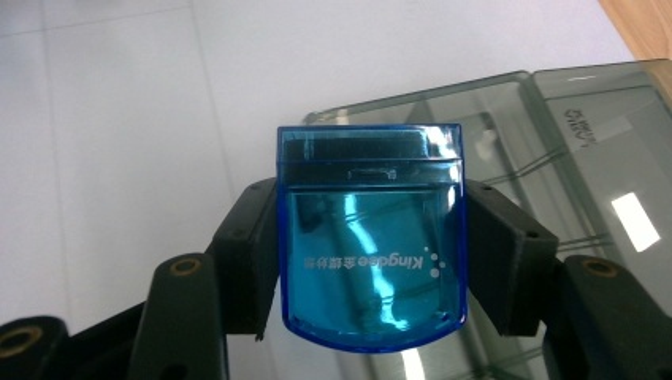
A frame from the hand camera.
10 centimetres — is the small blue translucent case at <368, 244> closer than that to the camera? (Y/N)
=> Y
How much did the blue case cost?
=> I can't tell its price from the photo.
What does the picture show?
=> A black gripper holds a translucent blue plastic case above a white surface, with a clear grey container behind it.
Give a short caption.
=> Blue plastic case in a gripper
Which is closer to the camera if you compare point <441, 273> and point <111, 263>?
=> Point <441, 273>
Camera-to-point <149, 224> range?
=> Approx. 18.8 centimetres
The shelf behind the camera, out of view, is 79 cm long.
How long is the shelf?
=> The shelf is 79 cm long.
